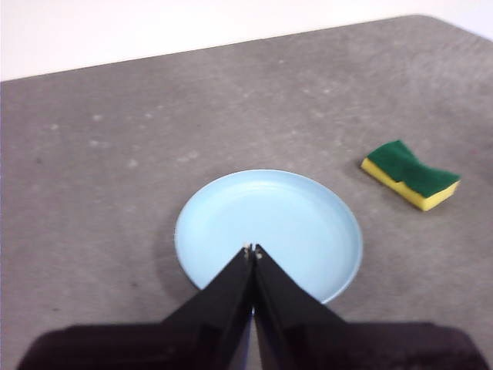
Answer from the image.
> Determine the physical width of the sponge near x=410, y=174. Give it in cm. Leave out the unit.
5.1
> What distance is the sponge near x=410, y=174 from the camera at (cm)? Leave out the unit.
45.2
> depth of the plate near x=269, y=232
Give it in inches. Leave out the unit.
16.2
